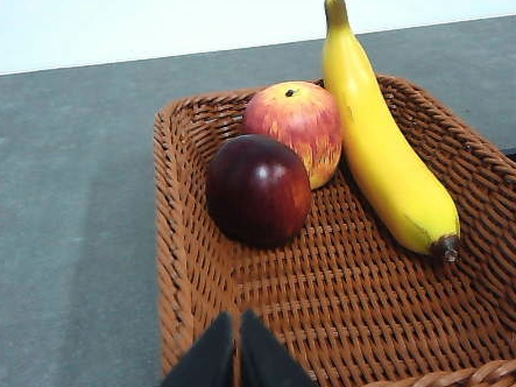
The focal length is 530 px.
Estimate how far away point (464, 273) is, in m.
0.294
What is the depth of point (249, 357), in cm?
9.9
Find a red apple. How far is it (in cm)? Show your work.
Position in the image: (296, 112)
Edges: (260, 91), (339, 156)
Apparent size = √((339 − 260)² + (156 − 91)²) = 102 px
Actual size ≈ 7.0 cm
Depth = focal length × actual size ÷ apparent size = 530 × 7.0 ÷ 102 = 36.4 cm
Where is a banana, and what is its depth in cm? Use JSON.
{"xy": [412, 204], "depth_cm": 29.3}
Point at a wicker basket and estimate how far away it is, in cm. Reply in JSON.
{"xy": [421, 344], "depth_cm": 25.8}
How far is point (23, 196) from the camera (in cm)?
41.7
